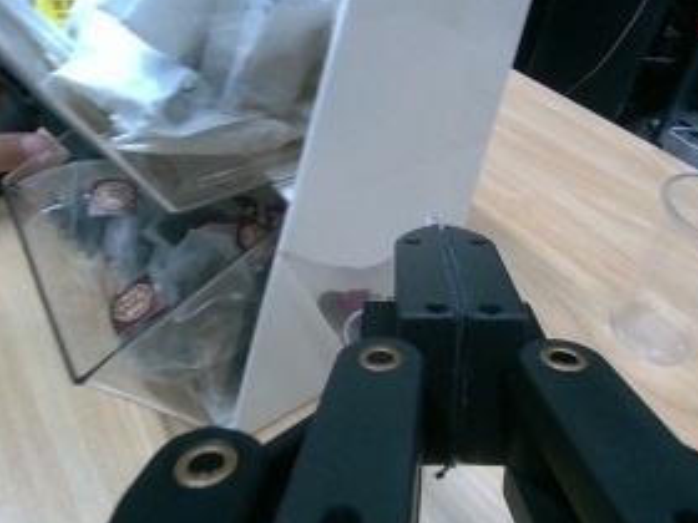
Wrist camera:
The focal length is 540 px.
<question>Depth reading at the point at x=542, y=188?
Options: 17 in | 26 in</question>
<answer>17 in</answer>
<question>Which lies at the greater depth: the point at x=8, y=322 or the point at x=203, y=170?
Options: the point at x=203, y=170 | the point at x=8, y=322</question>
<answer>the point at x=8, y=322</answer>
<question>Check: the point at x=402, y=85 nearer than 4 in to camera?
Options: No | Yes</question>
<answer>No</answer>
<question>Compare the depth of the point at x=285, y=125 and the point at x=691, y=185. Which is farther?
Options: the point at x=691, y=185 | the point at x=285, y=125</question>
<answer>the point at x=691, y=185</answer>
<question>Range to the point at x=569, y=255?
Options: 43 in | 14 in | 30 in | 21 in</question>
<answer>14 in</answer>
